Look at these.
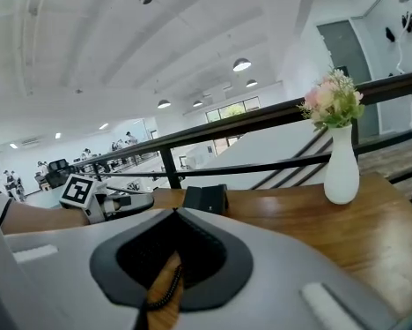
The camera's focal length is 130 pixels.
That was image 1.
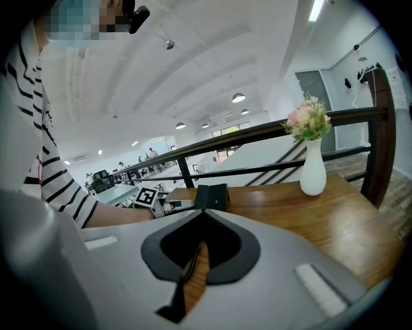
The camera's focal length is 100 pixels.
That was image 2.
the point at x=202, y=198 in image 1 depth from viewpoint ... 41 centimeters.
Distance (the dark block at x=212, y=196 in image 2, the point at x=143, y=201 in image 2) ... 23 centimeters.
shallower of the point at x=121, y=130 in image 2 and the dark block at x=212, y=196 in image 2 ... The dark block at x=212, y=196 in image 2.
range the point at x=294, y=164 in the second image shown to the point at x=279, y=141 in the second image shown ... 166 centimeters.
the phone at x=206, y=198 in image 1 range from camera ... 40 centimeters.
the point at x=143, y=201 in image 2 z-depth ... 25 centimeters.
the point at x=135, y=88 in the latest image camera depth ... 272 centimeters.
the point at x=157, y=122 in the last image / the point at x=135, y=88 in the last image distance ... 236 centimeters.
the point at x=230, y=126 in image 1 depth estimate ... 56 centimeters.
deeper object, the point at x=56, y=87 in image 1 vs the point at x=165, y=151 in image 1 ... The point at x=56, y=87 in image 1.
